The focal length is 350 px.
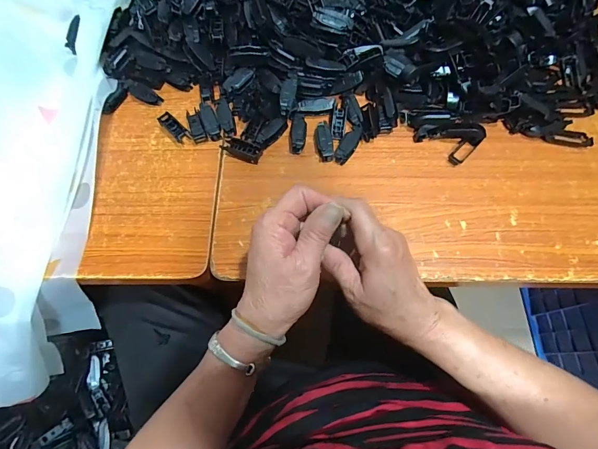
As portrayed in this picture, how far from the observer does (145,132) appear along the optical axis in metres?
0.443

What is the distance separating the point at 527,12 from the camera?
1.400ft

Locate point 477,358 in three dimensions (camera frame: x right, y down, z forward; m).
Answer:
(0.142, 0.106, 0.270)

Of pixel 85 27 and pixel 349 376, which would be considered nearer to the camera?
pixel 349 376

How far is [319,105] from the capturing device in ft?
1.389

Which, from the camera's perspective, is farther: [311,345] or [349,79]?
[311,345]

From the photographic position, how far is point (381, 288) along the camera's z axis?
0.274 m

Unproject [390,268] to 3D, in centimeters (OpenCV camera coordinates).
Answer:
(7.2, 3.5, 27.0)

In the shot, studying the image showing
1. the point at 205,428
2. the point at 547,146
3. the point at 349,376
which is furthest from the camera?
the point at 547,146

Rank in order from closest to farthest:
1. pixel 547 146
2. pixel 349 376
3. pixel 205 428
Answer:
pixel 205 428, pixel 349 376, pixel 547 146

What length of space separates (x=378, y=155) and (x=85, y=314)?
0.419 meters

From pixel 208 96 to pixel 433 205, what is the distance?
1.000ft

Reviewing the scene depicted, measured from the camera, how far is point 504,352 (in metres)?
0.274

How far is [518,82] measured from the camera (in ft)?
1.352

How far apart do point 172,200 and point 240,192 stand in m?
0.078

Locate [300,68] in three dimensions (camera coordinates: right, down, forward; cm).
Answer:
(0.2, -19.1, 42.5)

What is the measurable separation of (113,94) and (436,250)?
42.7 centimetres

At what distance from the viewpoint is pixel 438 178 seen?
0.404 metres

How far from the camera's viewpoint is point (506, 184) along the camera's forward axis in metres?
0.394

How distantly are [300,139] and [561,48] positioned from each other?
360 mm

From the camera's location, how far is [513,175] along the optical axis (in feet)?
1.303

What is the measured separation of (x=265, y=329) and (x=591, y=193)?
0.397m

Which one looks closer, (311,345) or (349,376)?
(349,376)
